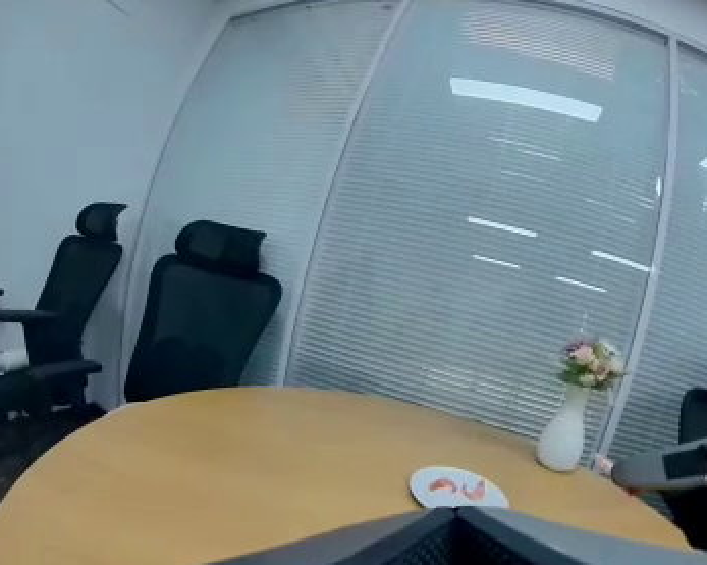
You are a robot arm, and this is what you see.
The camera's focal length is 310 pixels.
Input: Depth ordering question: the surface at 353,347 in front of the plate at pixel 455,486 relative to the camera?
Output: no
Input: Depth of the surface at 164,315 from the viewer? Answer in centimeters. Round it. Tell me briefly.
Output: In camera coordinates, the surface at 164,315 has a depth of 104 centimeters.
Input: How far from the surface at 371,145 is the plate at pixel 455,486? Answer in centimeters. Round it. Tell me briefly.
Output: distance from the plate at pixel 455,486 to the surface at 371,145 is roughly 101 centimeters
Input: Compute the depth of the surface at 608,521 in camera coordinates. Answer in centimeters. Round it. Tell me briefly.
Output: The estimated depth of the surface at 608,521 from the camera is 28 centimeters.
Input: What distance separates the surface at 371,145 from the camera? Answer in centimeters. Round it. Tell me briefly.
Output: The surface at 371,145 has a depth from the camera of 103 centimeters.
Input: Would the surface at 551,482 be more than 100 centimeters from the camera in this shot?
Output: no
